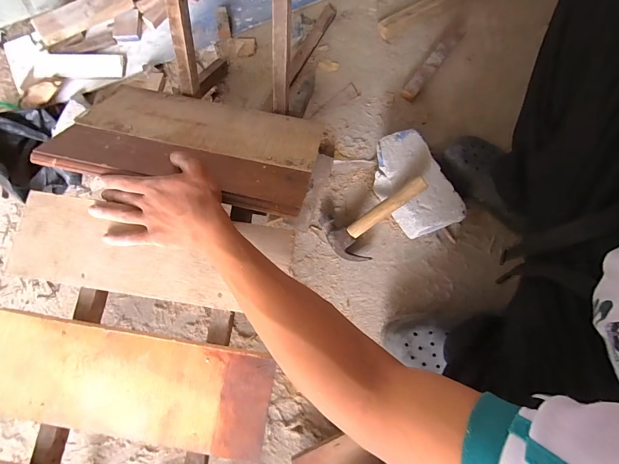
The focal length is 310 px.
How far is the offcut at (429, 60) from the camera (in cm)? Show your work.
Edge pixels: (458, 27), (403, 98)
Actual span across the line of sight ≈ 21.4 cm
Span in the image = √((458 - 403)² + (98 - 27)²) = 90 px
Depth = focal length × actual span / span in the image = 310 × 21.4 / 90 = 73.7 cm
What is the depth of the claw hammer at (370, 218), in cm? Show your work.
Edge pixels: (330, 246), (427, 185)
Actual span across the line of sight ≈ 22.7 cm
Span in the image = √((427 - 330)² + (246 - 185)²) = 115 px
Depth = focal length × actual span / span in the image = 310 × 22.7 / 115 = 61.2 cm
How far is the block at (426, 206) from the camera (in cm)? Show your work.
Edge pixels: (381, 138), (439, 230)
Actual span across the line of sight ≈ 22.6 cm
Span in the image = √((439 - 381)² + (230 - 138)²) = 109 px
Depth = focal length × actual span / span in the image = 310 × 22.6 / 109 = 64.3 cm
